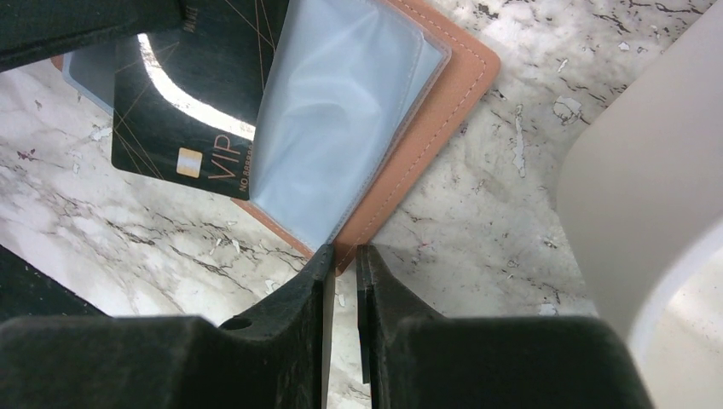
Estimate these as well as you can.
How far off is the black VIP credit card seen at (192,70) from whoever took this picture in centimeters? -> roughly 13 cm
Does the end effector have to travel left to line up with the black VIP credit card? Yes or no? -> yes
